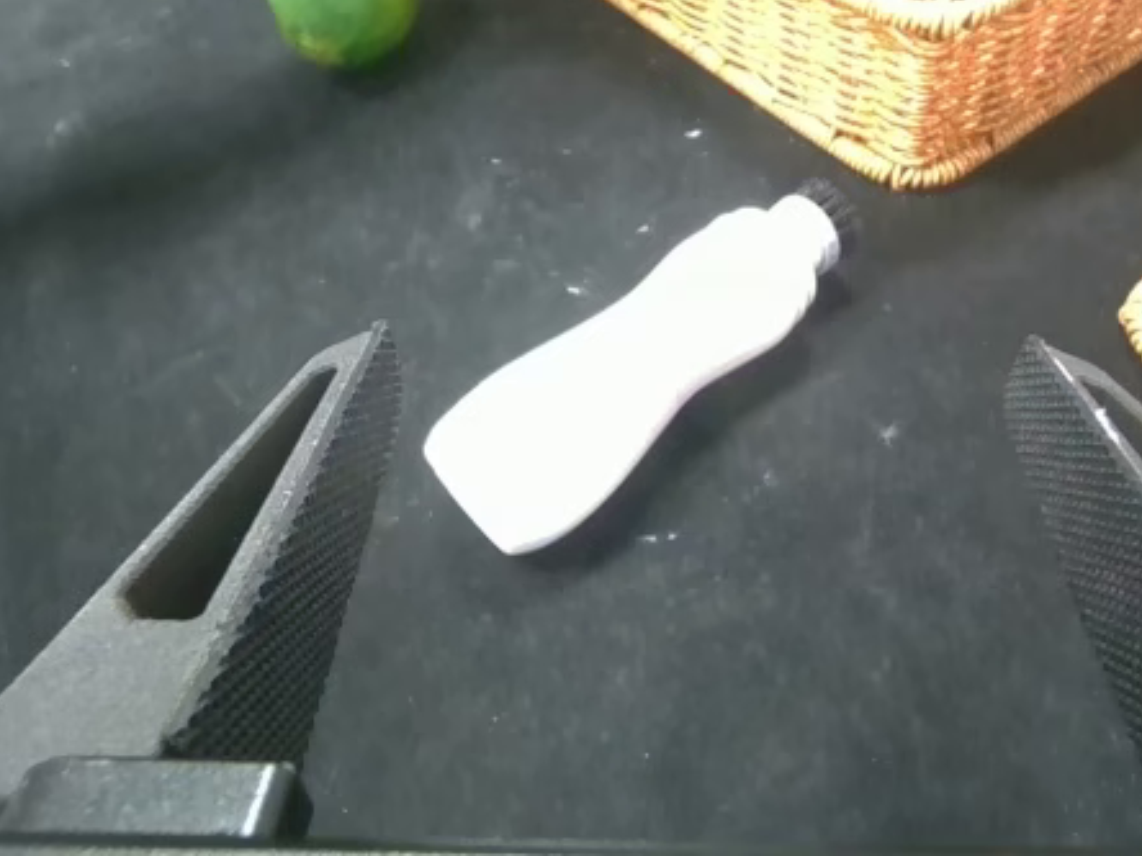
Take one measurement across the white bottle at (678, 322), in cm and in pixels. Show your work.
Actual size ≈ 14.8 cm
Edges: (464, 510), (832, 188)
Size in the image = √((832 - 464)² + (510 - 188)²) = 489 px
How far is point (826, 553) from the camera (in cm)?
22.4
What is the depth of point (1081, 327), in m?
0.26
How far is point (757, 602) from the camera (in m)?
0.22
